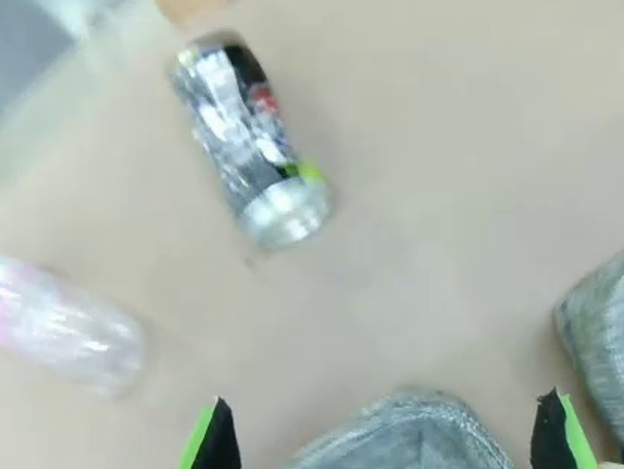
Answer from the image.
Compute the depth of the surface at <356, 262> in camera coordinates. No need to be exact.
30 cm
From the surface at <57, 11>, how far is the surface at <514, 315>? No need to be exact.
188 cm
Is the surface at <475, 294> more distant from the camera than 50 cm? Write 1 for yes and 0 for no.
0
